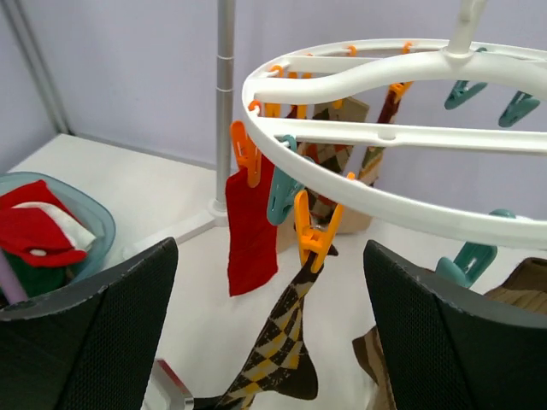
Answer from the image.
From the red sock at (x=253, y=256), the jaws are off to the right as seen in the photo.
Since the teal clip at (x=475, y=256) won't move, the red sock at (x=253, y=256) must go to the right in the image to meet it.
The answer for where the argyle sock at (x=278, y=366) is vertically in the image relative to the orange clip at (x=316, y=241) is down.
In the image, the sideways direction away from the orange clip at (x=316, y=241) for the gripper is left.
